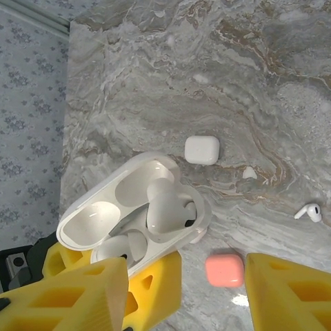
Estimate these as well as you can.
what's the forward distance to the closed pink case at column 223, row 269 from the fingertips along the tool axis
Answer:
Approx. 21.1 centimetres.
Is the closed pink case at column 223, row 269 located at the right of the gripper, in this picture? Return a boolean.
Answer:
True
